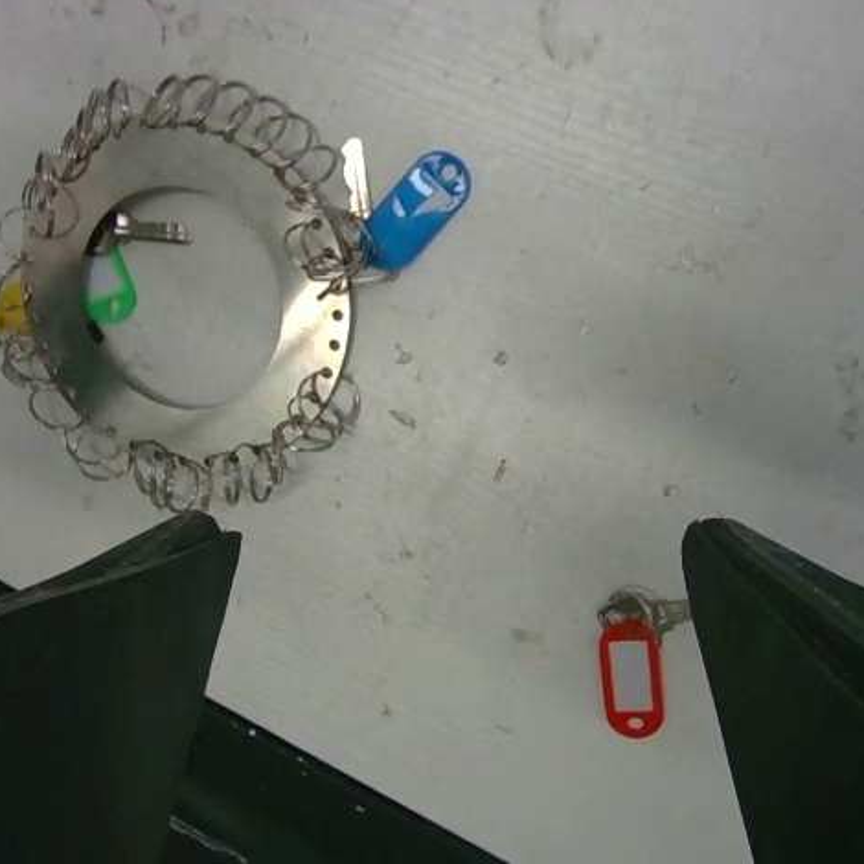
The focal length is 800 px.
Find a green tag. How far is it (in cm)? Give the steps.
Pixel: (111, 304)
Edges: (99, 323), (128, 269)
Size in the image = sqrt((128 - 99)**2 + (323 - 269)**2) = 61 px
True size ~ 2.5 cm
Distance = focal length * true size / size in the image = 800 * 2.5 / 61 = 32.8 cm
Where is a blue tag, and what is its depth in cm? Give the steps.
Pixel: (425, 201)
Edges: (368, 263), (460, 161)
Size in the image = sqrt((460 - 368)**2 + (263 - 161)**2) = 137 px
True size ~ 5.0 cm
Distance = focal length * true size / size in the image = 800 * 5.0 / 137 = 29.2 cm
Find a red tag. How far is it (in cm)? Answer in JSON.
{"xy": [629, 648], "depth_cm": 30.1}
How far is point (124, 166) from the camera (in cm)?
31.2
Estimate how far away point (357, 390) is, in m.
0.31
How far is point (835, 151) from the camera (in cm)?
25.6
